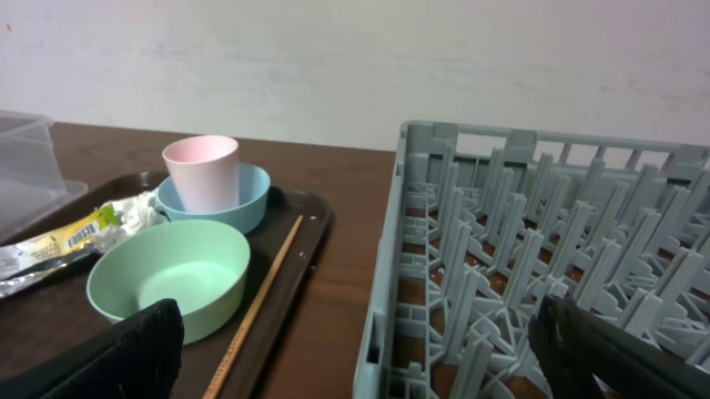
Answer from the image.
Which is farther from the robot gripper's fingertips: the black tray seen at <50, 320>, or the chopstick seen at <217, 381>? Return JSON. Answer: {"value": "black tray"}
On the image's horizontal axis, does the black tray seen at <50, 320> fall left or right of the mint-green bowl seen at <181, 262>? Return JSON. Answer: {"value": "left"}
To reach the mint-green bowl seen at <181, 262>, which vertical direction in the picture must the chopstick seen at <217, 381> travel? Return JSON. Answer: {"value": "up"}
